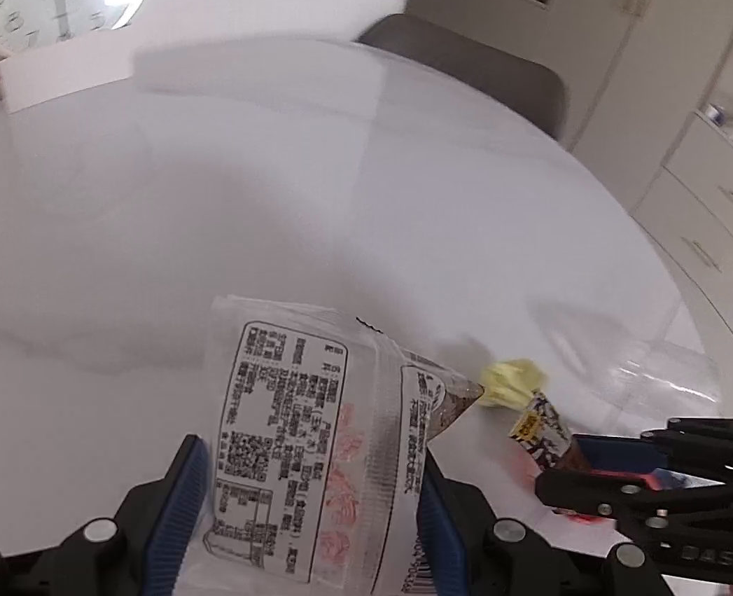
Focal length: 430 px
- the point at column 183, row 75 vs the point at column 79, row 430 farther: the point at column 183, row 75
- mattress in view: N
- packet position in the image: column 542, row 430
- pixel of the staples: not in frame
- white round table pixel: column 66, row 416
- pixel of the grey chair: column 465, row 66
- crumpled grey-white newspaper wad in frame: N
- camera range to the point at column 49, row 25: 38 cm
